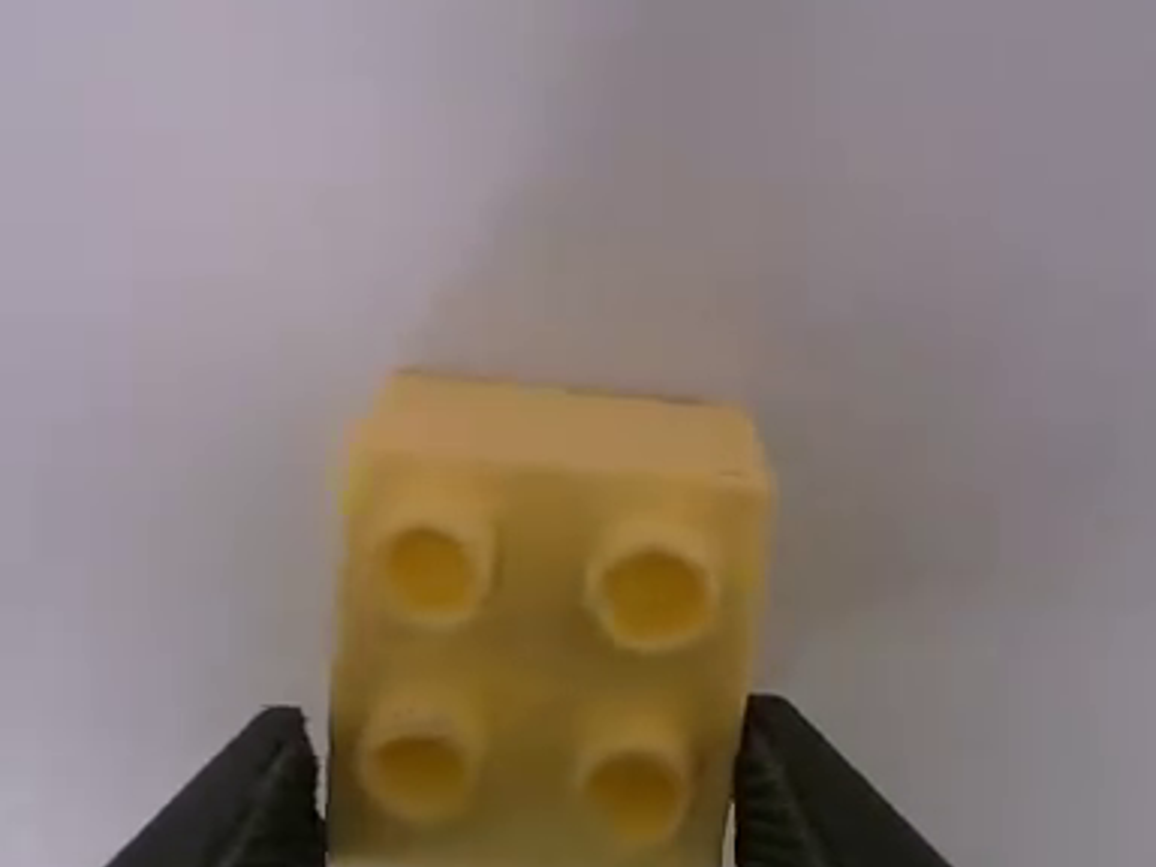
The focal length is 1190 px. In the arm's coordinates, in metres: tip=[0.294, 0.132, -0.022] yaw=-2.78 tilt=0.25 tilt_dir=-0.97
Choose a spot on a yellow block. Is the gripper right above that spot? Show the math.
Yellow block: at (558, 636)
Spot straight below the gripper: (530, 768)
Error right in the picture ~ 0.003 m
Error up in the picture ~ 0.014 m
Picture right, in the arm's axes = (cos(yaw), sin(yaw)) = (cos(-2.78), sin(-2.78)) = (-0.935, -0.354)
Picture up, in the arm's axes = (-sin(yaw), cos(yaw)) = (0.354, -0.935)
Move = error right * picture right + error up * picture up = 0.003 * (-0.935, -0.354) + 0.014 * (0.354, -0.935) = (0.002, -0.014) m
Goal = tip + move = (0.294, 0.132) + (0.002, -0.014) = (0.296, 0.118) m
Length of the move = sqrt(0.002**2 + (-0.014)**2) = 0.014 m
Lined up (within 0.02 m)? 0.014 < 0.02, so yes
